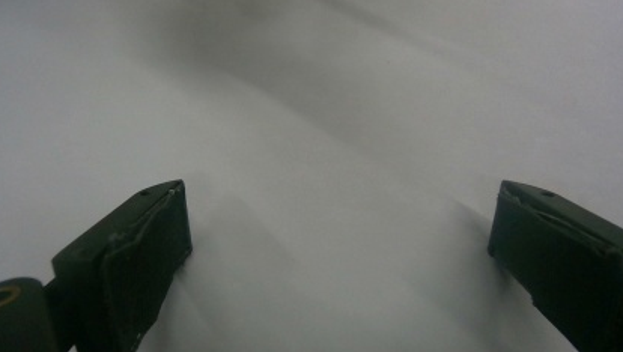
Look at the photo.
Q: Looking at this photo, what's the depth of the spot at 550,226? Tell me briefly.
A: Maybe 68 mm.
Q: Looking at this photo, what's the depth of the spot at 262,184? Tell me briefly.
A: Maybe 113 mm.
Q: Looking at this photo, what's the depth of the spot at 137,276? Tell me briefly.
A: Maybe 64 mm.
